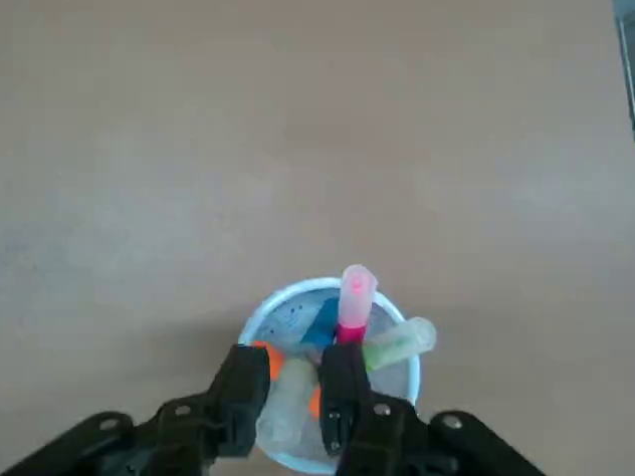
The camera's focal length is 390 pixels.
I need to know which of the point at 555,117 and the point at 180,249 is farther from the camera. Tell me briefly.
The more distant is the point at 555,117.

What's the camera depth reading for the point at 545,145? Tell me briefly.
It's 0.324 metres away.

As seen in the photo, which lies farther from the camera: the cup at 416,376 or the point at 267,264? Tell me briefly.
The point at 267,264, by depth.

